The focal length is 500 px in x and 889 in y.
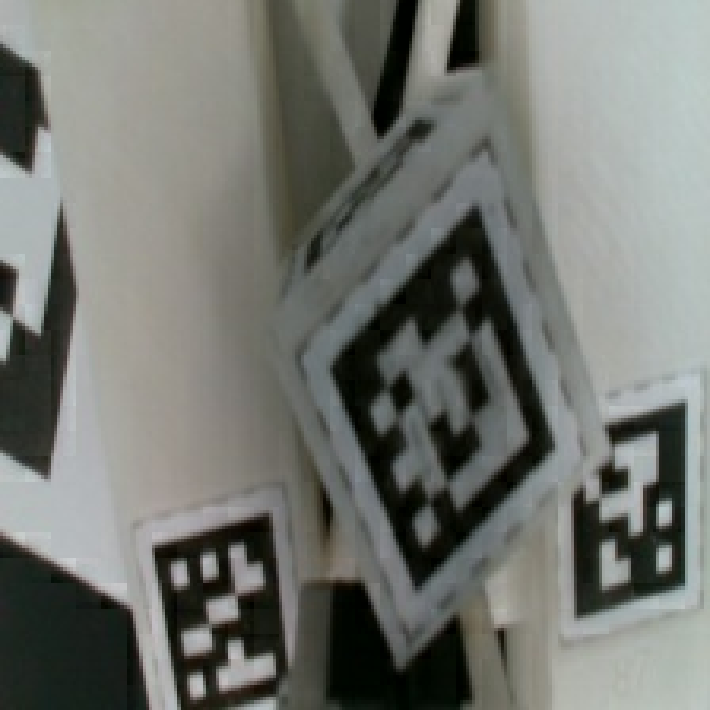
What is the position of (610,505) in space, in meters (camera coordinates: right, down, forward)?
(0.043, 0.015, 0.087)

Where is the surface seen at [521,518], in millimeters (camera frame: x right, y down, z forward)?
(20, 12, 62)

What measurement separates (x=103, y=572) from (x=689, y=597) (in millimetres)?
123

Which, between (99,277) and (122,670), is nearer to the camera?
(99,277)

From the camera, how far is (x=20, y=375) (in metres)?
0.110

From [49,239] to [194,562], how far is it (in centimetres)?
5.5

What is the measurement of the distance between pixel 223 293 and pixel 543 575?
0.202ft

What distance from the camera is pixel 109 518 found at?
11.6 centimetres

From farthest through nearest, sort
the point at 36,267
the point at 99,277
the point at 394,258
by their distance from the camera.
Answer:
the point at 36,267, the point at 99,277, the point at 394,258

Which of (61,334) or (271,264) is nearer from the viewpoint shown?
(271,264)

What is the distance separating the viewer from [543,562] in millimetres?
88

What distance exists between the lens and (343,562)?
8.9 cm

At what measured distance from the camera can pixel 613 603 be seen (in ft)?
0.292

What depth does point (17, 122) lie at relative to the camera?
10.2cm

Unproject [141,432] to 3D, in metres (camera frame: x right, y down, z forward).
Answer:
(-0.036, 0.008, 0.082)

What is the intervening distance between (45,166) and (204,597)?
6.2 centimetres

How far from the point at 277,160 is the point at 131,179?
0.073 ft

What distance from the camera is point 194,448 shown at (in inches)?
3.24

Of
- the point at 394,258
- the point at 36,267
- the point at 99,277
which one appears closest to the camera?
the point at 394,258

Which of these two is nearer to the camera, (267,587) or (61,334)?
(267,587)

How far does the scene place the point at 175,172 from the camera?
7.6 centimetres

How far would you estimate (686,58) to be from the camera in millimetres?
77
